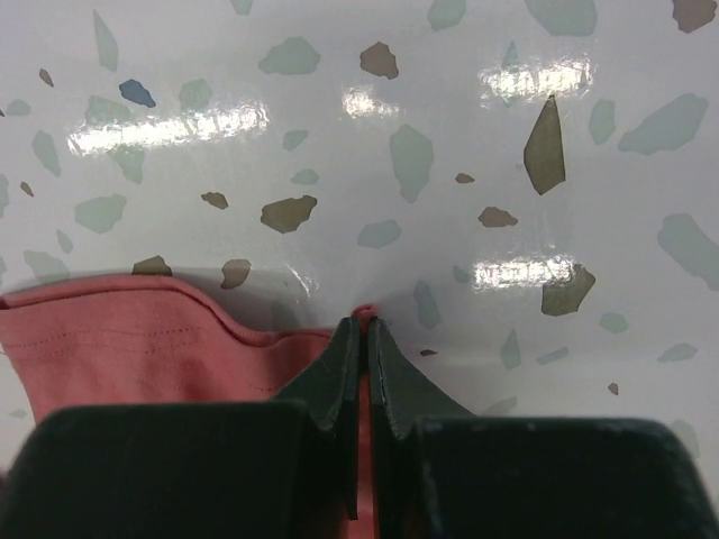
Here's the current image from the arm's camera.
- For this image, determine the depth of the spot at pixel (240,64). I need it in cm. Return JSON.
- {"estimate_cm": 12.5}
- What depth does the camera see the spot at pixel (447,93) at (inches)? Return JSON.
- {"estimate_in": 4.8}
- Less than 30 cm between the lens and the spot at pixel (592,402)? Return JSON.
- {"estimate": true}
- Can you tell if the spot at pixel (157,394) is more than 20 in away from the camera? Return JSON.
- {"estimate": false}
